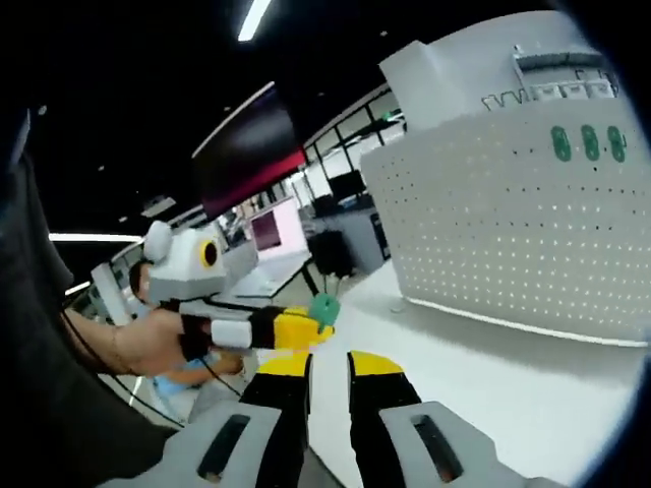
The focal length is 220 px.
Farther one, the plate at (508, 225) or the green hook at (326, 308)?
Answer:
The plate.
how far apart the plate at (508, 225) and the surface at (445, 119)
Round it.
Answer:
Approx. 99 inches.
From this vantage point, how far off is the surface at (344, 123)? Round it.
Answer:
Approx. 162 inches.
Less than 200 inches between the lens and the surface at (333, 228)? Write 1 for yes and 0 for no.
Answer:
1
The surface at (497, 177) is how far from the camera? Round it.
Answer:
Approx. 9 inches.
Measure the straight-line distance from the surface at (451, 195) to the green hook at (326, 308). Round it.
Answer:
Approx. 11 inches.
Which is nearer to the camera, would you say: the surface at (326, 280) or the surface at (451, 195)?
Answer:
The surface at (451, 195).
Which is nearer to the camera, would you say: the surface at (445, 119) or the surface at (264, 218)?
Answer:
The surface at (264, 218).
